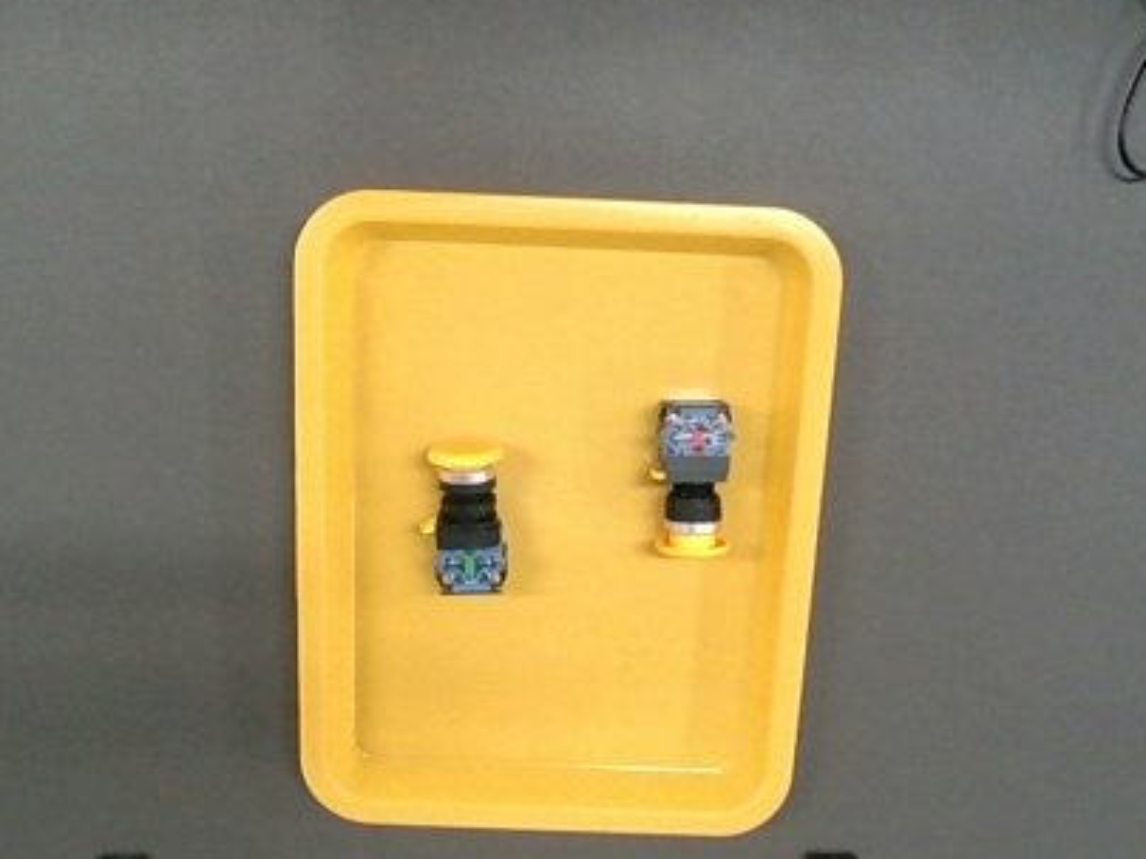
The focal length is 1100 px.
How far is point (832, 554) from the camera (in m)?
0.591
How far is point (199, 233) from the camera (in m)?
0.556
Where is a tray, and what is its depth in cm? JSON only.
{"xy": [565, 676], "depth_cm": 60.9}
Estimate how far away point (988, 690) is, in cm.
60.8
